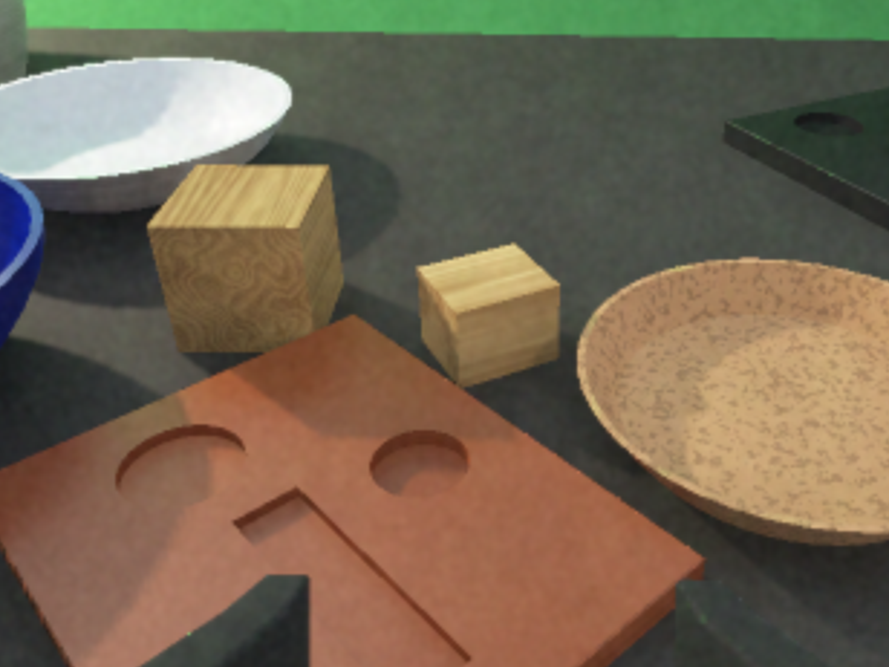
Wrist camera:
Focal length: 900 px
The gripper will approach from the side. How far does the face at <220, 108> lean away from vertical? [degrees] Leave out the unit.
49
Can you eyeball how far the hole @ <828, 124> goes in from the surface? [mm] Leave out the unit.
5
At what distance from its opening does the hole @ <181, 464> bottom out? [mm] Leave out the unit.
4
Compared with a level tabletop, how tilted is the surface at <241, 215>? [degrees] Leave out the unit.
2
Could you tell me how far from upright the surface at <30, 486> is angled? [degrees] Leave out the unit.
90
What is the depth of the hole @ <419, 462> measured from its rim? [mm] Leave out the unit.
5
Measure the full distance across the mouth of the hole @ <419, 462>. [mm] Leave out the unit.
25
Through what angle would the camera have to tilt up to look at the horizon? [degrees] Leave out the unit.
34
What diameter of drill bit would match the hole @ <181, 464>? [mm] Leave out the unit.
31
